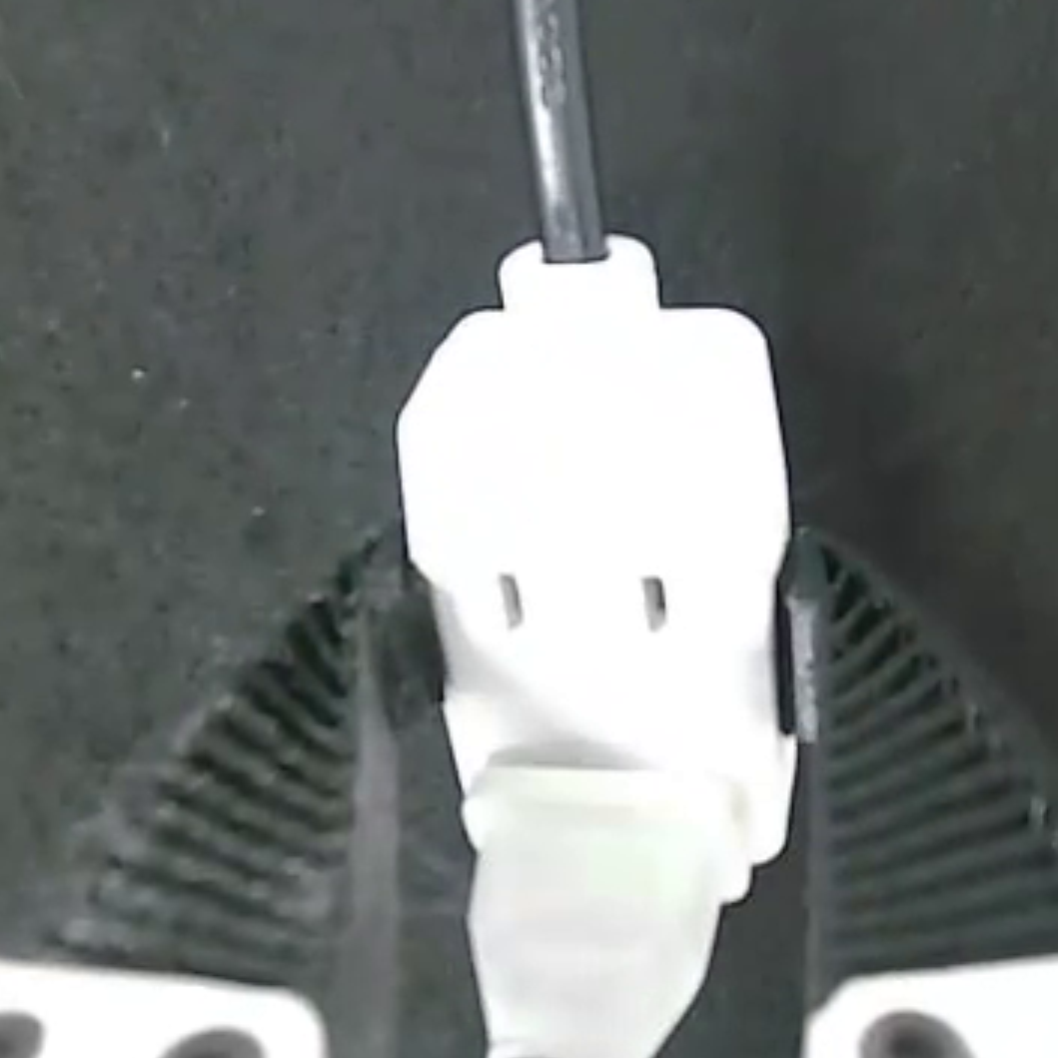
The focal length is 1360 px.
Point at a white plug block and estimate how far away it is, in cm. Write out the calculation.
Pixel: (585, 433)
Edges: (423, 573), (777, 565)
Apparent size = sqrt((777 - 423)^2 + (573 - 565)^2) = 354 px
Actual size: about 3.1 cm
Distance = focal length * actual size / apparent size = 1360 * 3.1 / 354 = 11.9 cm
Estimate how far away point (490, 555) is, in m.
0.12
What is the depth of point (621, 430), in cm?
11.4
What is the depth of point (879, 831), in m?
0.09
